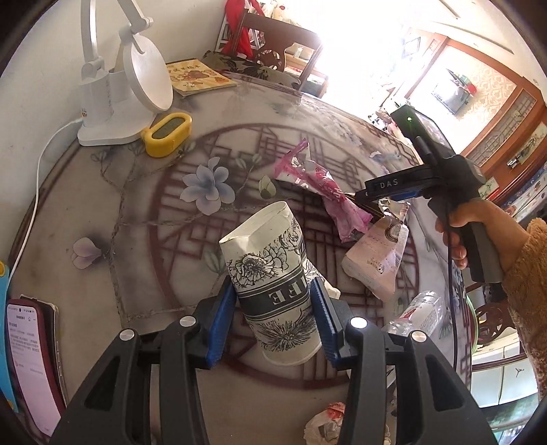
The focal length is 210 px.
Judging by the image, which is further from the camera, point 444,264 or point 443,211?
point 444,264

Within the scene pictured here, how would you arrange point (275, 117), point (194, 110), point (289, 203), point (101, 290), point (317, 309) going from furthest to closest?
point (275, 117), point (194, 110), point (289, 203), point (101, 290), point (317, 309)

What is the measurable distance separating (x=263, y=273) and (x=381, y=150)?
1.788 ft

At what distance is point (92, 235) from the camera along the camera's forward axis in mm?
172

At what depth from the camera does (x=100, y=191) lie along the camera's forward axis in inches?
7.79

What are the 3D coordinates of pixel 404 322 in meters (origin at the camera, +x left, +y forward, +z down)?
(-0.151, 0.191, 0.105)

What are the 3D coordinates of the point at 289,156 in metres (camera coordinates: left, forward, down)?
(-0.022, 0.291, -0.108)

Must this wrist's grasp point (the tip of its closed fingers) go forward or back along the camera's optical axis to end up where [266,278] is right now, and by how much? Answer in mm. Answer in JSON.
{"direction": "back", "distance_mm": 27}

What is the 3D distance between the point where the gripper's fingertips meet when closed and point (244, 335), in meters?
0.089

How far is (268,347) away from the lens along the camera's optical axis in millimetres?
109

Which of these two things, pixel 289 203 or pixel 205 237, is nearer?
pixel 205 237

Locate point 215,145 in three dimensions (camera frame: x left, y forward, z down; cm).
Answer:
(8.7, 29.3, -12.9)

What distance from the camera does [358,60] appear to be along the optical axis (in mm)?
3317

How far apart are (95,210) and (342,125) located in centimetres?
55.1

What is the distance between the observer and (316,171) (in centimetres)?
27.7

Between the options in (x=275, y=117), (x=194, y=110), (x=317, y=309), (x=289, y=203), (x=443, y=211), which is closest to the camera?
(x=317, y=309)

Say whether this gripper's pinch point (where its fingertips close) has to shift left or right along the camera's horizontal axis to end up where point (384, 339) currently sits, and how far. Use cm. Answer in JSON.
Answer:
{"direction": "right", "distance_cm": 4.2}

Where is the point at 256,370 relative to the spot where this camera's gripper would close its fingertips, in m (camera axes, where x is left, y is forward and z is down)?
(0.016, 0.038, 0.098)

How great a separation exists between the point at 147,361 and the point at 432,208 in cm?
27.6

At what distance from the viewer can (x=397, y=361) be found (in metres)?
0.060

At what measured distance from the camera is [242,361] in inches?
6.68

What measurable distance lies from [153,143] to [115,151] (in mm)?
75

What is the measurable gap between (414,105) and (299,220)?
13.358 feet

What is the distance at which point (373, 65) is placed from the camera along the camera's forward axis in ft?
10.569

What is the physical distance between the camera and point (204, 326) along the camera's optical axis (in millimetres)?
76

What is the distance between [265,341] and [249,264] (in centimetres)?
4.7

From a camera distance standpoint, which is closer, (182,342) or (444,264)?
(182,342)
